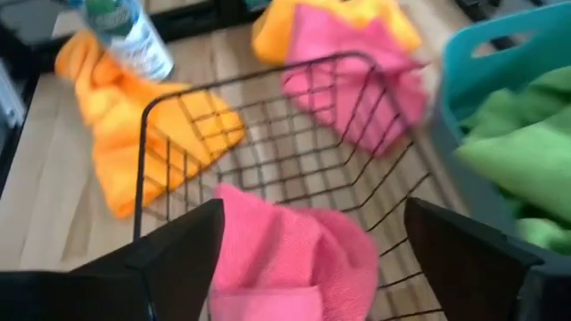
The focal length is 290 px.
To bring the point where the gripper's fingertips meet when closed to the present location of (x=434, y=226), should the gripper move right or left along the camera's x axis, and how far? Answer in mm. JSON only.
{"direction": "right", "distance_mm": 33}

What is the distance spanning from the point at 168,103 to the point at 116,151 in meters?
0.093

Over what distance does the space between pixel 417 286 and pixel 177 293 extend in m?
0.278

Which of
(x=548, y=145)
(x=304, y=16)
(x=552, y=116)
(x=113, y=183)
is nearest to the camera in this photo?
(x=548, y=145)

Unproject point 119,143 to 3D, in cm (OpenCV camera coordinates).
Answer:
(-22.8, -2.5, 38.1)

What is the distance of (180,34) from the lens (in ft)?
1.711

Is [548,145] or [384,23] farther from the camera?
[384,23]

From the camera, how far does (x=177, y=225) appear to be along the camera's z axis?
0.267ft

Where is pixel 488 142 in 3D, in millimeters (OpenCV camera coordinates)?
(167, -17, 245)

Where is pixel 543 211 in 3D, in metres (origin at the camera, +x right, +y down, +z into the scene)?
(0.195, 0.039, 0.222)

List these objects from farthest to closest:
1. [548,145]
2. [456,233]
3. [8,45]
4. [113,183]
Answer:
[8,45] → [113,183] → [548,145] → [456,233]

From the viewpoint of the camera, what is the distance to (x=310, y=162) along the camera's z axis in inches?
14.47

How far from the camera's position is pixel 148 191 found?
0.348 meters

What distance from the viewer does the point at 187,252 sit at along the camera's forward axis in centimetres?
7.7

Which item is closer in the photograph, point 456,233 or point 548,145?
point 456,233

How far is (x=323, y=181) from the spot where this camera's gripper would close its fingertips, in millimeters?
245

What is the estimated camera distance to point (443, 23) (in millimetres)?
472

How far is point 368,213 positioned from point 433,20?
0.365 meters

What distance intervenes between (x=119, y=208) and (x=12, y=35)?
1.230 feet

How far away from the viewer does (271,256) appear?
0.229 meters

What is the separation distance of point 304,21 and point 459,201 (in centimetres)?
30.9

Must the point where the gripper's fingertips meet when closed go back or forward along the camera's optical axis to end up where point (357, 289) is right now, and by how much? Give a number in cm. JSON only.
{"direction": "forward", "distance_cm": 15.1}

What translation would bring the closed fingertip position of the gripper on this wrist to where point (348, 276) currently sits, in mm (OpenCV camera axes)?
(41, 87, 155)

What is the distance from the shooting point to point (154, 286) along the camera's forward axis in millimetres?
62

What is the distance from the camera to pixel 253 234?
239mm

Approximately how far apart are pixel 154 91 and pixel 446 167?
0.420m
